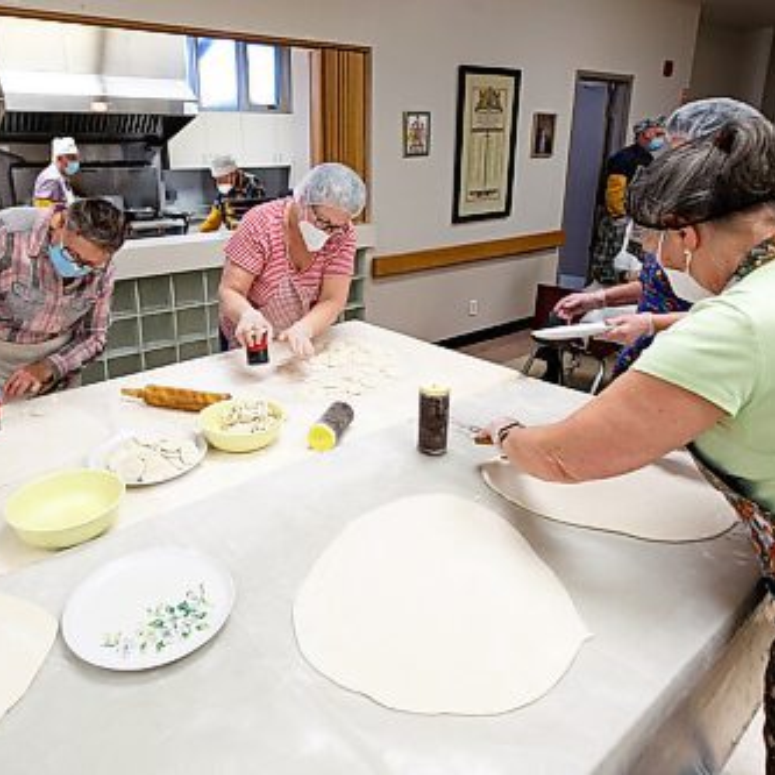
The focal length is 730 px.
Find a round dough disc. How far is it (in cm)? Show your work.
Position in the image: (436, 610)
Opposite edges: (301, 587), (587, 636)
Size in the image = √((587 − 301)² + (636 − 587)²) = 290 px
Real size ≈ 42.1 cm
Distance from the camera = focal length × real size ÷ size in the image = 730 × 42.1 ÷ 290 = 106.0 cm
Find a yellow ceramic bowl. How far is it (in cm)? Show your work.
Position in the image: (66, 508)
Opposite edges: (8, 522), (124, 492)
Size in the image = √((124 − 8)² + (522 − 492)²) = 120 px
Real size ≈ 21.5 cm
Distance from the camera = focal length × real size ÷ size in the image = 730 × 21.5 ÷ 120 = 130.8 cm
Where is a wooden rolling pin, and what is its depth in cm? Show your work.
Position in the image: (175, 396)
Opposite edges: (122, 392), (226, 399)
Size in the image = √((226 − 122)² + (399 − 392)²) = 104 px
Real size ≈ 24.5 cm
Distance from the camera = focal length × real size ÷ size in the image = 730 × 24.5 ÷ 104 = 172.0 cm
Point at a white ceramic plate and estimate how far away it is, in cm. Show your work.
Position in the image: (147, 608)
Opposite edges: (66, 636), (233, 582)
Size in the image = √((233 − 66)² + (636 − 582)²) = 176 px
Real size ≈ 25.9 cm
Distance from the camera = focal length × real size ÷ size in the image = 730 × 25.9 ÷ 176 = 107.4 cm
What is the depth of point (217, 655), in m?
1.005
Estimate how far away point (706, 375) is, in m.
0.955
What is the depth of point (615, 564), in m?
1.157
